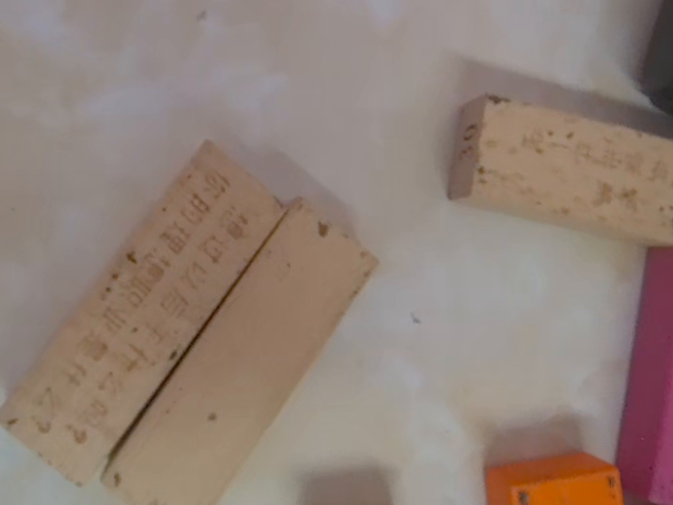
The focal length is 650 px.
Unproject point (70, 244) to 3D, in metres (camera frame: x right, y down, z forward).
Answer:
(-0.066, -0.002, 0.154)

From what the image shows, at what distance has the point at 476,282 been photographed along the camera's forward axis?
0.584 feet

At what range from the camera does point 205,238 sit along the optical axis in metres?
0.148

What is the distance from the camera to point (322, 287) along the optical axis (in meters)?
0.155

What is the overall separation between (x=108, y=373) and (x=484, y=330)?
0.317 ft

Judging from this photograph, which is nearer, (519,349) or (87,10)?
(87,10)

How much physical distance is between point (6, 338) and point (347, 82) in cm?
10.4

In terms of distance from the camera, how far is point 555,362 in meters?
0.183

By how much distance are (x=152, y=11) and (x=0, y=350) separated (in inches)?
3.43

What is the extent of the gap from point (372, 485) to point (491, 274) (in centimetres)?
6.0

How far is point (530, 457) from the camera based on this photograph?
0.181 metres

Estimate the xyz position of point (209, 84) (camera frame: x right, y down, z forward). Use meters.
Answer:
(-0.034, -0.040, 0.163)

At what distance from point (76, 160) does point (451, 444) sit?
118 mm

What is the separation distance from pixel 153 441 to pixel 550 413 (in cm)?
10.4

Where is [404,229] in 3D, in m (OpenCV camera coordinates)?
(0.016, -0.006, 0.174)

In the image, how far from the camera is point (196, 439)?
0.486ft

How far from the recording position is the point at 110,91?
0.515 feet

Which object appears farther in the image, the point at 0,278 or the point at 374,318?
the point at 374,318

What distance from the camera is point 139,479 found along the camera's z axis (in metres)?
0.145

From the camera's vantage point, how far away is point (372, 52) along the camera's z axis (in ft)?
0.565

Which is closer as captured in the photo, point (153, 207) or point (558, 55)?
point (153, 207)
